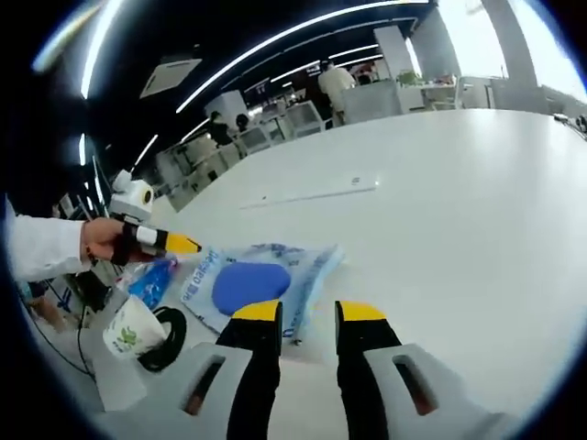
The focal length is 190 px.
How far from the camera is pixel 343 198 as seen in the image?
297 mm

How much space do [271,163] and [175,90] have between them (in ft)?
14.478

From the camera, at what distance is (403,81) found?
2334mm

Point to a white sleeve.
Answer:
(41, 249)

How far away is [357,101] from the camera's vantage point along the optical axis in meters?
1.262

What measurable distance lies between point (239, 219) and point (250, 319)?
32.0cm

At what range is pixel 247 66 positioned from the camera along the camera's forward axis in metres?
3.924

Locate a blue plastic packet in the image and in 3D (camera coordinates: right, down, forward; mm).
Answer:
[152,279], at (-295, 128, 279)

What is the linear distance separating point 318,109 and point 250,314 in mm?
2668

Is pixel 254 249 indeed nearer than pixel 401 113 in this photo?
Yes

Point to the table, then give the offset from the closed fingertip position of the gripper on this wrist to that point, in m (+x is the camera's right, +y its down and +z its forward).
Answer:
(459,203), offset (0.183, -0.069, 0.058)

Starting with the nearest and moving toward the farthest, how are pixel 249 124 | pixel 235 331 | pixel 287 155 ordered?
pixel 235 331
pixel 287 155
pixel 249 124

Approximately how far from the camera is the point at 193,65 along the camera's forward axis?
215.6cm

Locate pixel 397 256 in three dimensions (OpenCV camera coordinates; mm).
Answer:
(93, 42, 173)

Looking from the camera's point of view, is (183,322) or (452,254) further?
(183,322)

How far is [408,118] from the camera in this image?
58.9cm

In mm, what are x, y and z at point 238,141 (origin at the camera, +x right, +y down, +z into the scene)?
(-1165, -1303, 3208)

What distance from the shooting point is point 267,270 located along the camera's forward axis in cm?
20.7

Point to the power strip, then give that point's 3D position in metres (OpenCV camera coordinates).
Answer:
[312,192], at (0.016, -0.038, 0.354)

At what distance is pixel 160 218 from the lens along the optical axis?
1.609m

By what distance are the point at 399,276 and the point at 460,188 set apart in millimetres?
169
